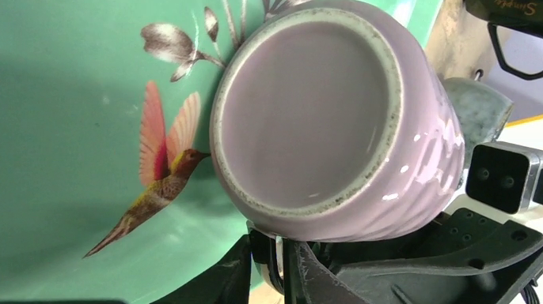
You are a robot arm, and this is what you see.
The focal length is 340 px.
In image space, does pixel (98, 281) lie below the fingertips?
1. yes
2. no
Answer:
1.
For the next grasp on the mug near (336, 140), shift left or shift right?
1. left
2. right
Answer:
2.
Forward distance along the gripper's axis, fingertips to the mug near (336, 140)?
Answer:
1.2 cm
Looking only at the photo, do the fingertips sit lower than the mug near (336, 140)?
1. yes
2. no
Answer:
1.
